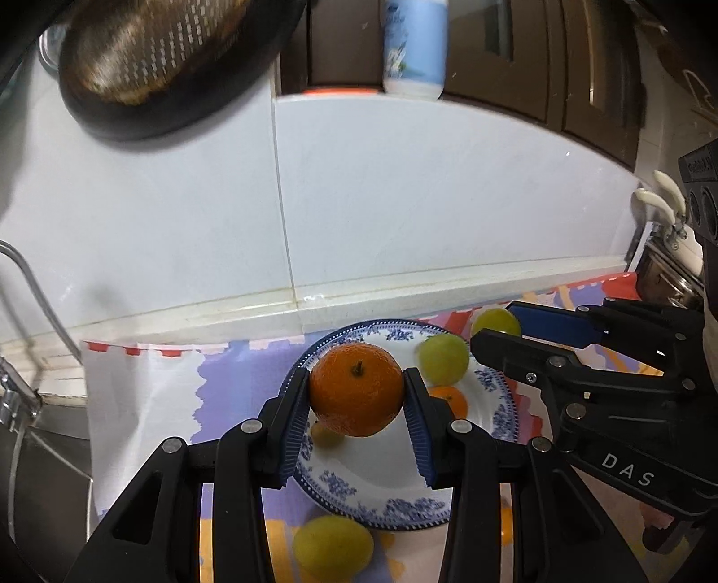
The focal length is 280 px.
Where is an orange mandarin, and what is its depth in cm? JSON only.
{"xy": [357, 404], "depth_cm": 9.0}
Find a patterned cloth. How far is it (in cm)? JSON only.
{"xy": [144, 404], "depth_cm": 21.9}
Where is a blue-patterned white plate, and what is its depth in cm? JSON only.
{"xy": [395, 507], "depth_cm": 15.9}
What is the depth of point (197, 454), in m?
0.064
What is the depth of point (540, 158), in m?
0.236
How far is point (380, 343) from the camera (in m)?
0.290
